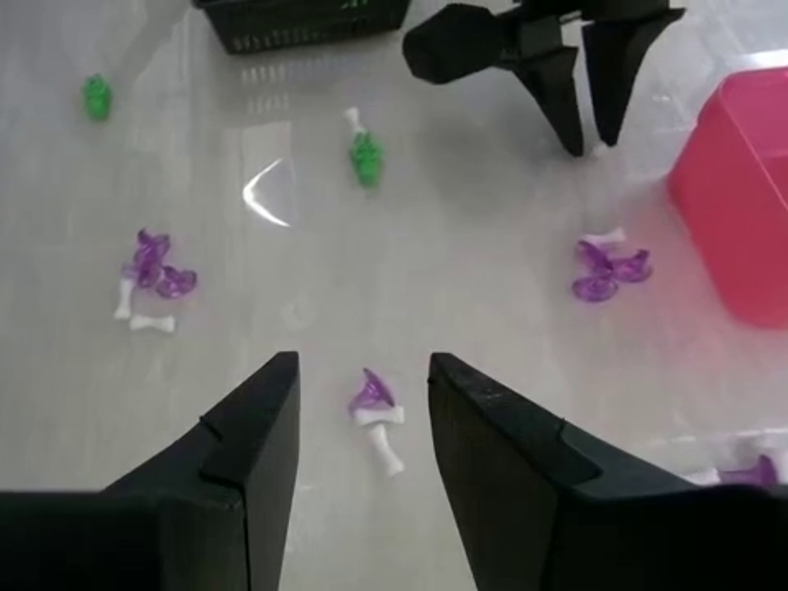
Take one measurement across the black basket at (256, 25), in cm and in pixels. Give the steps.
Physical size ~ 13.2 cm
Opposite edges: (214, 27), (399, 27)
Apparent size = 399 - 214 = 185 px
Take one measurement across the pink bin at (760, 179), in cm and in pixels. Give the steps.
Physical size ~ 13.2 cm
Opposite edges: (760, 71), (760, 325)
Apparent size = 325 - 71 = 254 px
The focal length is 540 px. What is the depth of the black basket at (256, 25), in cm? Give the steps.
Depth = focal length * physical size / apparent size = 540 * 13.2 / 185 = 38.5 cm
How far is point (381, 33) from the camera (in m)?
0.395
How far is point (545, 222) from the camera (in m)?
0.317
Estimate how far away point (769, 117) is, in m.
0.299
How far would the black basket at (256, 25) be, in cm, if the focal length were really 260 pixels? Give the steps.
Depth = focal length * physical size / apparent size = 260 * 13.2 / 185 = 18.6 cm
